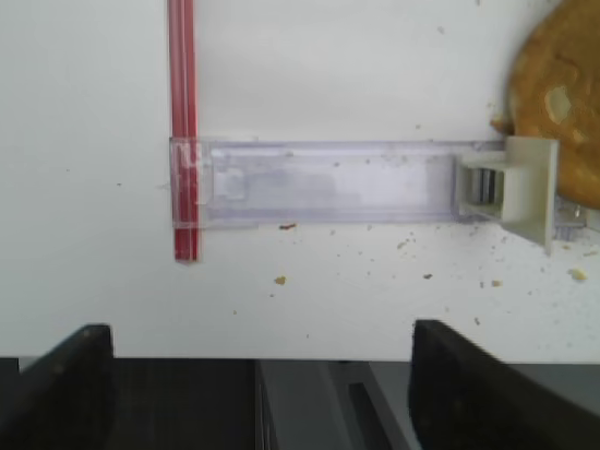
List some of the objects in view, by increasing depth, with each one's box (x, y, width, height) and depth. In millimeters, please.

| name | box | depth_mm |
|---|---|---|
| red stick | [168, 0, 32, 261] | 222 |
| clear plastic case | [170, 139, 333, 89] | 232 |

